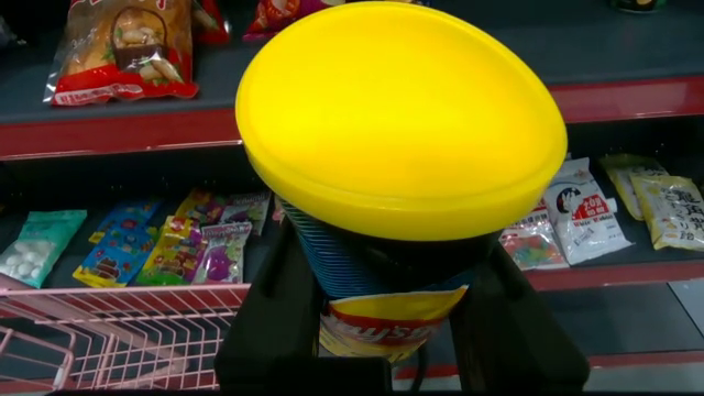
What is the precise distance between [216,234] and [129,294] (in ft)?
0.915

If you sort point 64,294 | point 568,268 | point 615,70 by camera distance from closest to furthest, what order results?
1. point 615,70
2. point 64,294
3. point 568,268

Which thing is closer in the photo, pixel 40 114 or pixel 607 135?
pixel 40 114

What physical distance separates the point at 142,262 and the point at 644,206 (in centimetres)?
106.8

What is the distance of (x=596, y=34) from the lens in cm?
45.0

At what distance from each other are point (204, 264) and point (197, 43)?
416 millimetres

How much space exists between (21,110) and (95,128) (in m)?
0.099

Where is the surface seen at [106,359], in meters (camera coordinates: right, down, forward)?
(-0.413, 0.253, 0.580)

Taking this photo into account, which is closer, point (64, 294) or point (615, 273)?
point (64, 294)

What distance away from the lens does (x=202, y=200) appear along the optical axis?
2.763 ft

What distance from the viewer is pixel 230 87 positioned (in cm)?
40.9

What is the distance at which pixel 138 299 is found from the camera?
0.484 m

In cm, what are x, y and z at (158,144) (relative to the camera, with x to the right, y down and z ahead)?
(-22.5, -6.9, 40.1)

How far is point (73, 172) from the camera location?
830 mm

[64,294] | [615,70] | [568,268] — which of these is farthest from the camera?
[568,268]

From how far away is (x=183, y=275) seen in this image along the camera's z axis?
705 millimetres

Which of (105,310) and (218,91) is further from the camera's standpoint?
(105,310)

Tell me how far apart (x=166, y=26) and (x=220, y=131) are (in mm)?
140

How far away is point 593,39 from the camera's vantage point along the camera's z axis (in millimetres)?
443

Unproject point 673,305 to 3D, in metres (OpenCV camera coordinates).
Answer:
(0.921, 0.290, 1.044)

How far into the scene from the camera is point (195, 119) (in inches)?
15.33

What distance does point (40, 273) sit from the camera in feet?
2.497

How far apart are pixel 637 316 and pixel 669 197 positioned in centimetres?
45.3
